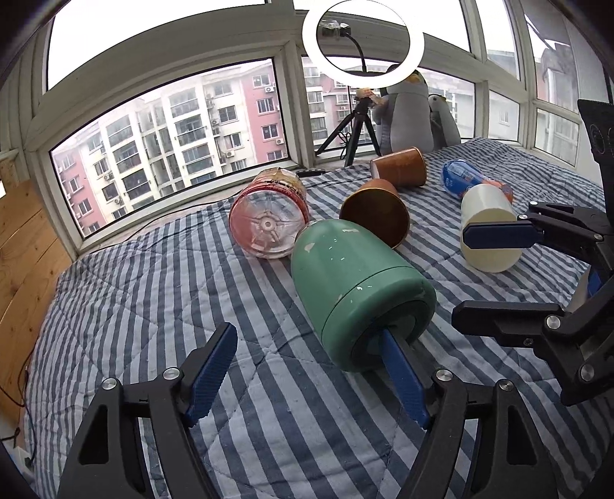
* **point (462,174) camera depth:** 11.3 in.
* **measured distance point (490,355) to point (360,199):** 7.3 in.
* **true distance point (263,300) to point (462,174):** 13.0 in.
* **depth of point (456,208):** 12.1 in.
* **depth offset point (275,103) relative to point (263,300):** 10.9 in.
